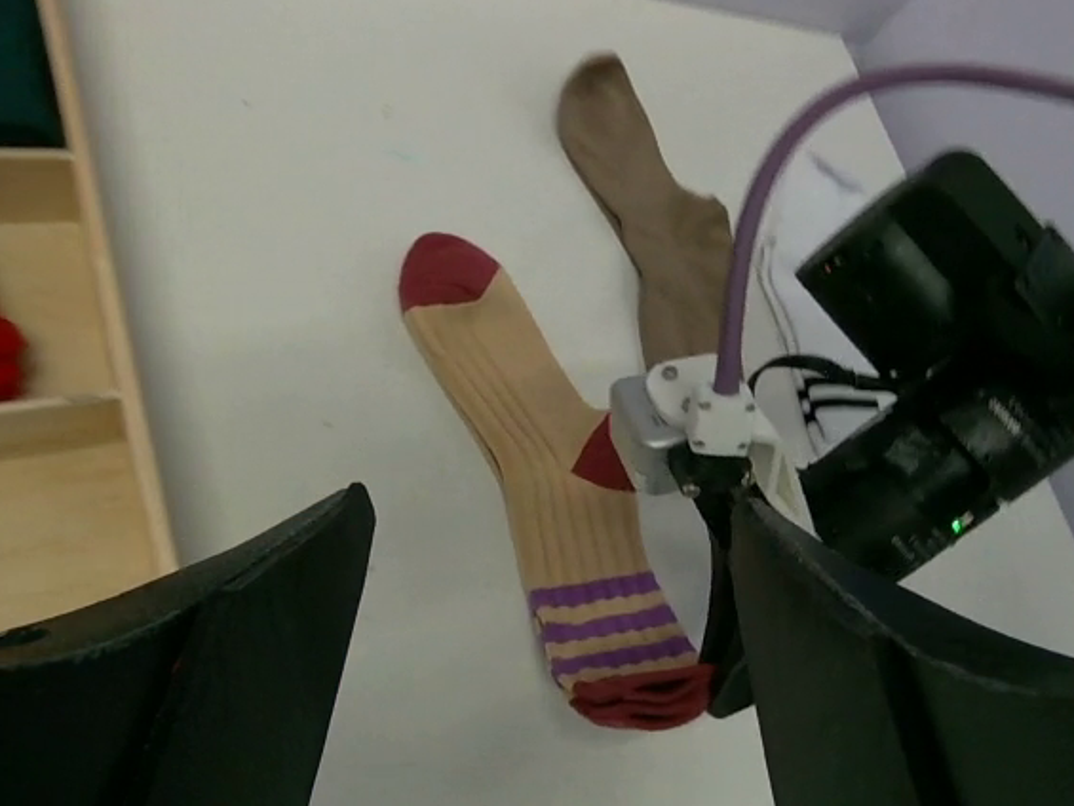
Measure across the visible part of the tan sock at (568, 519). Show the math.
Actual span: about 28.2 cm
Endpoints: (450, 236), (655, 729)
Span in the image = sqrt((655 - 450)^2 + (729 - 236)^2) = 534 px
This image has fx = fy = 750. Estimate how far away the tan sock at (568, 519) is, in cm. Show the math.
Depth = focal length * actual span / span in the image = 750 * 28.2 / 534 = 39.6 cm
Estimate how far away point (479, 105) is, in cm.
49.6
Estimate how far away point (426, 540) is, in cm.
37.9
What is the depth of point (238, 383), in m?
0.36
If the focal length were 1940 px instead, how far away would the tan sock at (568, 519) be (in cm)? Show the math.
Depth = focal length * actual span / span in the image = 1940 * 28.2 / 534 = 102.4 cm
